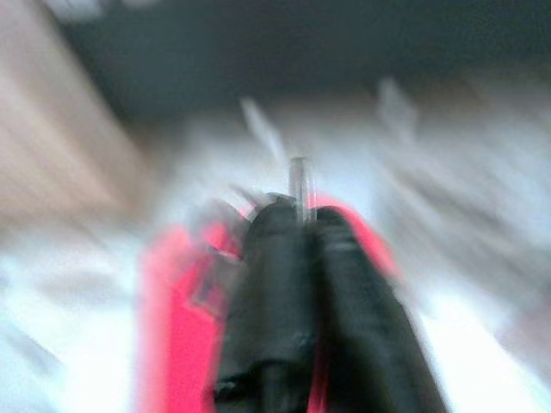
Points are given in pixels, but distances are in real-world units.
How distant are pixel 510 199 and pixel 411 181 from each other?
233 millimetres

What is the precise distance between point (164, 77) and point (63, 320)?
24.84 inches

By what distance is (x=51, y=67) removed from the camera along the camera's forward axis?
76.5 centimetres

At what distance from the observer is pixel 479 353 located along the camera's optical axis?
25.70 inches

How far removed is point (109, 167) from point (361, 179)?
648 millimetres

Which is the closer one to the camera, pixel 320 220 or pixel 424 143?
pixel 320 220

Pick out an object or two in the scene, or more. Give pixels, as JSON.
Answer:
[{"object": "keys", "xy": [297, 184]}]

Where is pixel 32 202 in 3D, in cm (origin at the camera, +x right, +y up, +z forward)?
(-63.0, -0.8, 90.6)

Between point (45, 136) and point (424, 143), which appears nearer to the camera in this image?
point (45, 136)

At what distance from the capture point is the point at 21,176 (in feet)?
2.71

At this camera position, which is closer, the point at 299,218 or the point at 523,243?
the point at 299,218

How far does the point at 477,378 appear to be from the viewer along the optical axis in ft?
2.07

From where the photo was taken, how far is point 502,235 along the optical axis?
30.79 inches

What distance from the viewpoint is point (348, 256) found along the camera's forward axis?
6.5 cm

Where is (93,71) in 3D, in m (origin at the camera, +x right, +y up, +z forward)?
(-0.418, 0.303, 0.810)

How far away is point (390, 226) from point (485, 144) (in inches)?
13.65

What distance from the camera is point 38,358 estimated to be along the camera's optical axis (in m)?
0.78

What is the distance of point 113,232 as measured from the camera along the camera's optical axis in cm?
91.2
